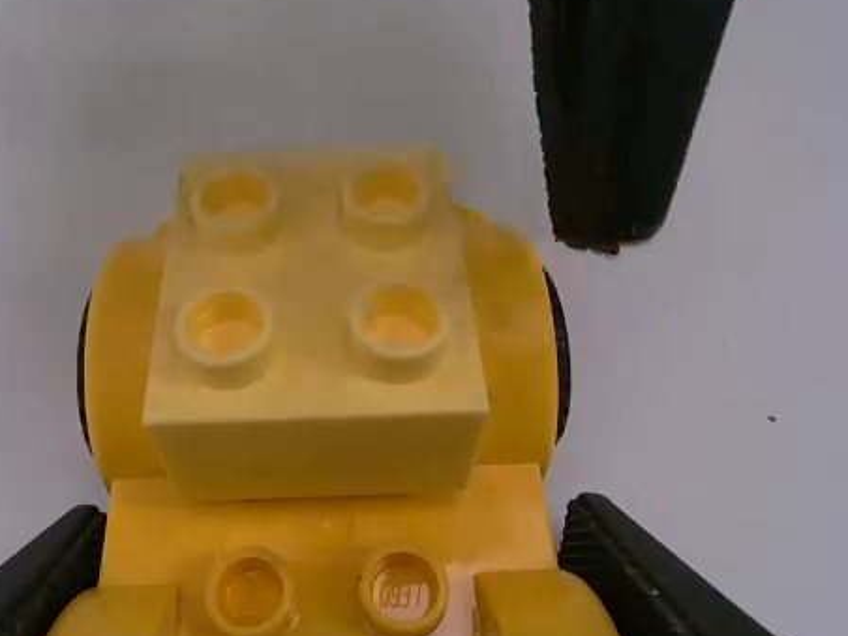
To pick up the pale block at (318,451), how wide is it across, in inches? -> 1.2 inches
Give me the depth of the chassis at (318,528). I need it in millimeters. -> 77 millimeters
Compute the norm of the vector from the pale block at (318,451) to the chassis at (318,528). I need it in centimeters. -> 1.1 centimeters
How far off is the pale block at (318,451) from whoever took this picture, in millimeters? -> 70 millimeters
